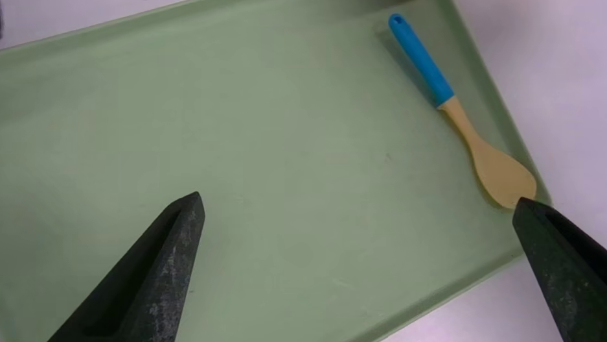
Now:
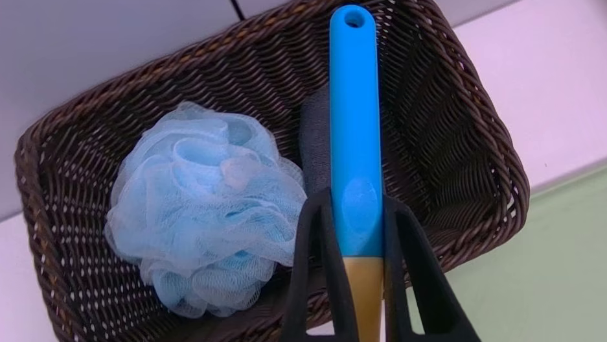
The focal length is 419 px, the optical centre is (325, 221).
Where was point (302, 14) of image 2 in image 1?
out of view
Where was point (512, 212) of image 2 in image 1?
out of view
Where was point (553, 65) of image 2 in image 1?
out of view
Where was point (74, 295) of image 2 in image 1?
out of view
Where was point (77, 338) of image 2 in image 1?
out of view
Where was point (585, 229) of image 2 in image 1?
[183, 69]
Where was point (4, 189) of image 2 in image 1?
out of view
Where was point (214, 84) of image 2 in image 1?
out of view
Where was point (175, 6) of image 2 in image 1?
out of view
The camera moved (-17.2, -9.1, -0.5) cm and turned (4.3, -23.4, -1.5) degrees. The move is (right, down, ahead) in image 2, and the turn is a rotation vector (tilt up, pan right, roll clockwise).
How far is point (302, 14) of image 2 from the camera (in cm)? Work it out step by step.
In image 1: out of view, so can't triangulate
Depth ≈ 27.2 cm
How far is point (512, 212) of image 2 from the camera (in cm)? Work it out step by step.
In image 1: out of view, so can't triangulate
Depth ≈ 23.9 cm
